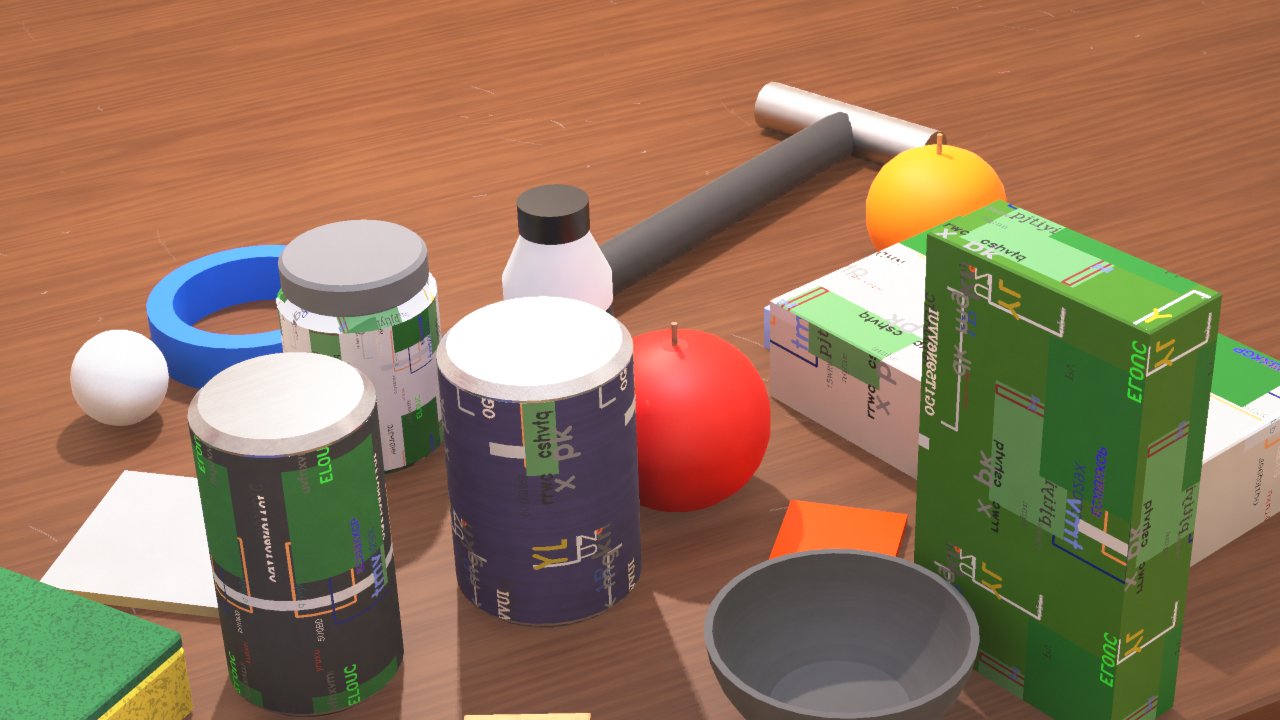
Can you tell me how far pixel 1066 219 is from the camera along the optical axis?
1.13 meters

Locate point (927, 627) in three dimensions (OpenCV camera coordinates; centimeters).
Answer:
(10.6, 9.8, 80.9)

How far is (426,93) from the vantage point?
129.3cm

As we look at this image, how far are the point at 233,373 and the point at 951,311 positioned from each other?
25.5 centimetres

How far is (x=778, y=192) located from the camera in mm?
1144

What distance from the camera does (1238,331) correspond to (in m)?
1.03

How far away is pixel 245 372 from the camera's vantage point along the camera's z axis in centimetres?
78.6

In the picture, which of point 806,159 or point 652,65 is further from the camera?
point 652,65

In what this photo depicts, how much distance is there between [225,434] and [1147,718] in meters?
0.34

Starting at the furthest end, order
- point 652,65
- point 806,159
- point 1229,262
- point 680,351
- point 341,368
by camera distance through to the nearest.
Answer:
point 652,65 > point 806,159 > point 1229,262 > point 680,351 > point 341,368

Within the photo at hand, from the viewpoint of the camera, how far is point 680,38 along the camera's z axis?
1.35m

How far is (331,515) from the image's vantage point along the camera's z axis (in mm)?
765

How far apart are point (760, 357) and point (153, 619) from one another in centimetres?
31.1

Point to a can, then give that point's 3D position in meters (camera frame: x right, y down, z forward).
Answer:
(541, 459), at (-0.036, 0.037, 0.806)

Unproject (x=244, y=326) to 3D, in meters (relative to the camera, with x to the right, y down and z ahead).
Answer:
(-0.191, -0.016, 1.061)

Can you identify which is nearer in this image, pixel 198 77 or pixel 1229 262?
pixel 1229 262

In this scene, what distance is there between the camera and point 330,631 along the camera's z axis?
787mm

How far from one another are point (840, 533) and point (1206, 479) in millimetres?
146
